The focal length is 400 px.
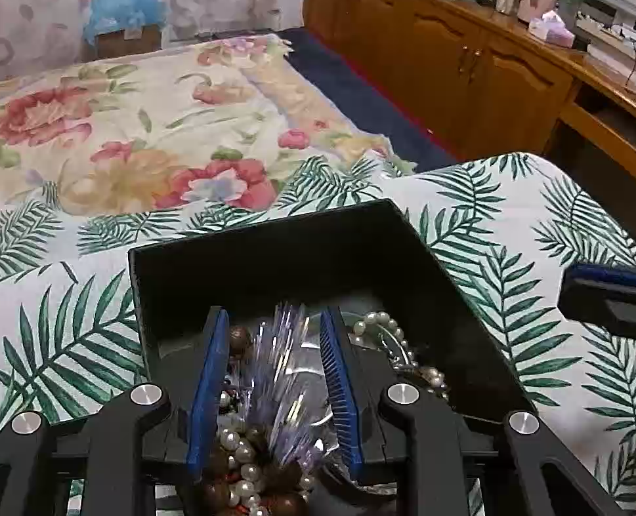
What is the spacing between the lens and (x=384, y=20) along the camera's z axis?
150.5 centimetres

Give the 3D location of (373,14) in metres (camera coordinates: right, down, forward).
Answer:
(0.269, -1.061, 1.541)

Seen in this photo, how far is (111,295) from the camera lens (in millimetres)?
196

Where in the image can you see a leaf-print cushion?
(16, 336)

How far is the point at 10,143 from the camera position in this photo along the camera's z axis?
0.689 metres

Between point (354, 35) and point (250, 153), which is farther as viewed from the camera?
point (354, 35)

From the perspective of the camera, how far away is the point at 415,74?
1.488m

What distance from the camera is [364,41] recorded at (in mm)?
1657

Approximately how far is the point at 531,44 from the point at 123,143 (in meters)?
1.205

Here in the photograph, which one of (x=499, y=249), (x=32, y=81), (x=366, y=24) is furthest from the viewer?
(x=366, y=24)

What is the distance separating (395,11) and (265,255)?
1.646 metres

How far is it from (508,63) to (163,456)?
55.74 inches

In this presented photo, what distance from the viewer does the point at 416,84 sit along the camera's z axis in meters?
1.509

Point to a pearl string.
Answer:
(383, 329)

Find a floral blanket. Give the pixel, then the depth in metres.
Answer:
[121, 139], 0.751 metres

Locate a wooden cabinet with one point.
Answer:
[442, 47]

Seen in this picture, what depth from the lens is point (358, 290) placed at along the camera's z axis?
8.62 inches

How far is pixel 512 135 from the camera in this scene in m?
1.222

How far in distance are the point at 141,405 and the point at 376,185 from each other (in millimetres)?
246

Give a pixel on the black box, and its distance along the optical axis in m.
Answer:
[278,257], 0.185 m

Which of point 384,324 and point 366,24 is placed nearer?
point 384,324

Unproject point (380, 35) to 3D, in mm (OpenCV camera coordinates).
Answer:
(293, -959, 1556)
